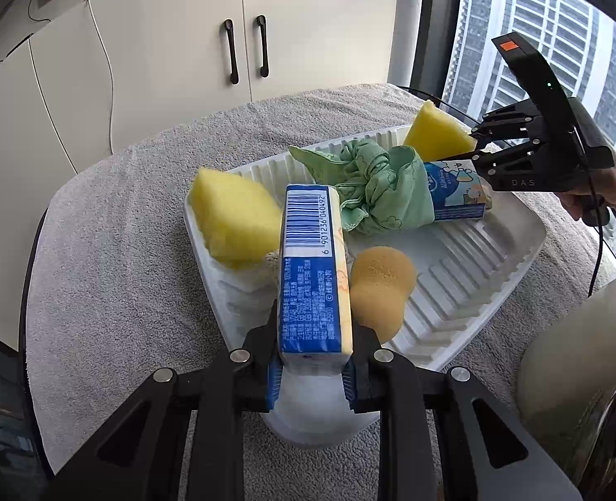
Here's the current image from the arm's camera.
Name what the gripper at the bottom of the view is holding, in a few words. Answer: A blue pack with a barcode
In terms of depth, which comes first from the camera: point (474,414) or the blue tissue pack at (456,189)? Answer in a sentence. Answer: Looking at point (474,414) and the blue tissue pack at (456,189), the camera sits closer to point (474,414).
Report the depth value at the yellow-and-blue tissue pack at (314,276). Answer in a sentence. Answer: The photo places the yellow-and-blue tissue pack at (314,276) at a depth of 8.7 cm.
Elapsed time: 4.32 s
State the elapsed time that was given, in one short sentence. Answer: The elapsed time is 4.32 s.
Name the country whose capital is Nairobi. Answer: Kenya
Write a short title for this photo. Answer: Robot grippers sorting a tray
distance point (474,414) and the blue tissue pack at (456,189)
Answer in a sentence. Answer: Taking depth into account, point (474,414) and the blue tissue pack at (456,189) are 16.1 cm apart.
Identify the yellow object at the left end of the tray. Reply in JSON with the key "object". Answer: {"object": "yellow sponge"}
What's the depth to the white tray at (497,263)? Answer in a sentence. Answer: The distance between the camera and the white tray at (497,263) comes out to 17.3 cm.
